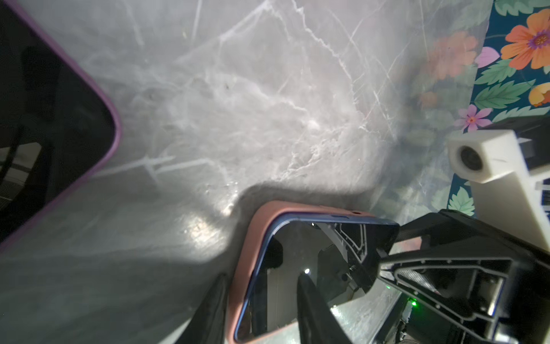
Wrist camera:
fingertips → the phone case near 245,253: 1.8 cm
